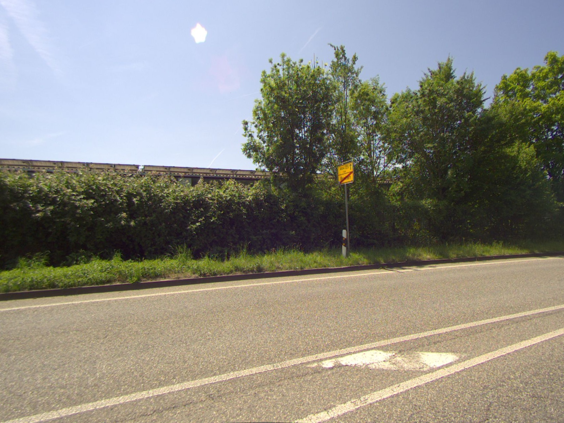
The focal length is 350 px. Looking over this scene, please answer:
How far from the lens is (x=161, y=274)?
7.57 m

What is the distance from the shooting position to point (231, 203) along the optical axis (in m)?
11.5

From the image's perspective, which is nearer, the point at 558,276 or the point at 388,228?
the point at 558,276

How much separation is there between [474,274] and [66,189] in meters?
10.9

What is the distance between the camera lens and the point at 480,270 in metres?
9.84

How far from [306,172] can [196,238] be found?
7060 mm

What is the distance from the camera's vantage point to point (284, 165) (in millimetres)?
13349

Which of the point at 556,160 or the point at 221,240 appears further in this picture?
the point at 556,160

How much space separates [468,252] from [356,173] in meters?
5.24

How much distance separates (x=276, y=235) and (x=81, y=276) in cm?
693

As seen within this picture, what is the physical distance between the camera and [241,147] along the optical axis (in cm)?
1334

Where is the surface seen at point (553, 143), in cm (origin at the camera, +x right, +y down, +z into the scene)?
(2046, -497, 2719)

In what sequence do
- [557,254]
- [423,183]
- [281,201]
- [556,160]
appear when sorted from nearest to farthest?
[281,201] → [557,254] → [423,183] → [556,160]

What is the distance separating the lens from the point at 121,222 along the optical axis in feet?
29.2

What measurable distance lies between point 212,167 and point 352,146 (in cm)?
1394

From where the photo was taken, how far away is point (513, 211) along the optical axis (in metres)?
20.8

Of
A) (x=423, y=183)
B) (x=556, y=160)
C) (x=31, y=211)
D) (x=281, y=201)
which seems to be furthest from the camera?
(x=556, y=160)

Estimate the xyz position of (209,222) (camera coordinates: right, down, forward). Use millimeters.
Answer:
(-2278, 327, 10754)

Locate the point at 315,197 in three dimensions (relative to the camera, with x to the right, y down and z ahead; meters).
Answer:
(1.24, -0.52, 13.13)

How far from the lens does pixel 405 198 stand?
1963cm

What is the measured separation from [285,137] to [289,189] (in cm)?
215

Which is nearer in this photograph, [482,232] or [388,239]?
[388,239]

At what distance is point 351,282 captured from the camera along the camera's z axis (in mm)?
7739
